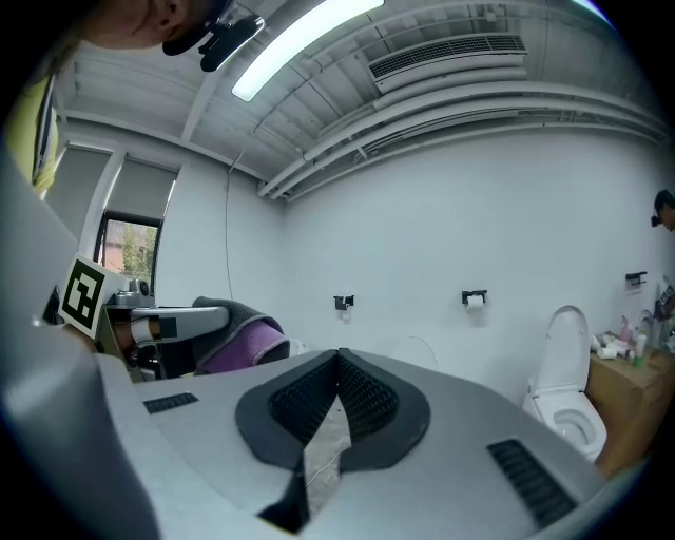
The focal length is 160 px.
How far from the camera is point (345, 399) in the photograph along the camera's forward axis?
0.092m

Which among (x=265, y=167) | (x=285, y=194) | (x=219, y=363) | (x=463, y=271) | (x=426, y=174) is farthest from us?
(x=285, y=194)

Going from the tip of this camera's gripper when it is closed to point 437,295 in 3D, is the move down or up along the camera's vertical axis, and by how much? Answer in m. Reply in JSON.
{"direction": "down", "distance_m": 0.131}

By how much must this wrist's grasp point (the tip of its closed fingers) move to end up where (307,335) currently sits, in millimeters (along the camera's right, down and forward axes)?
(-374, 732, 1754)

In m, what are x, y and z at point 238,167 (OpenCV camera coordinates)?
(-1.252, -1.322, 1.597)

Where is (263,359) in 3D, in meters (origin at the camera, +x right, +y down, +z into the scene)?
(-0.083, 0.096, 0.153)

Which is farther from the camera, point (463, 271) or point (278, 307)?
point (278, 307)

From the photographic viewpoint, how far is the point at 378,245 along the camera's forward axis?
1439 millimetres

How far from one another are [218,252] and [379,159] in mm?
1999

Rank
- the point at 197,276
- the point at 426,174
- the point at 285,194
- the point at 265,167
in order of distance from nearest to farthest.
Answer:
the point at 426,174 < the point at 197,276 < the point at 265,167 < the point at 285,194

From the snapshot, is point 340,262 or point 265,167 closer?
point 340,262

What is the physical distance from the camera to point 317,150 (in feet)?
4.347

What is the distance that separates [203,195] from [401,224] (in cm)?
215.2

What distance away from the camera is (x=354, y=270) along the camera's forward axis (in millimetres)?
1558

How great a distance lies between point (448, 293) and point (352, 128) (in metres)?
1.577

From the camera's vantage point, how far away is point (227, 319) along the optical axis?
15.6cm

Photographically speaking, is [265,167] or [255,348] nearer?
[255,348]

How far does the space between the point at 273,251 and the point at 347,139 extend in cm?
166.7

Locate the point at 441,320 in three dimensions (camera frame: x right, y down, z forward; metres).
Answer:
(0.792, 0.370, 1.075)

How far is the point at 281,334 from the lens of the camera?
17.7 centimetres

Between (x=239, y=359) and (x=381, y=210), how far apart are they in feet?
5.108

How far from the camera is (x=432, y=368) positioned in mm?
832

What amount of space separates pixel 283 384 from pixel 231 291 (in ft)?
6.492

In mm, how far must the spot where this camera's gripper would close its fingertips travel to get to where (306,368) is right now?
29

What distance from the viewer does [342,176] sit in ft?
5.741

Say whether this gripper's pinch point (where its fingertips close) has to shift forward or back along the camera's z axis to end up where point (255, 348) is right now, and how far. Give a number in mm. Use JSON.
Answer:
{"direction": "forward", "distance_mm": 46}

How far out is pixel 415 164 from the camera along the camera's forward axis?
4.146 feet
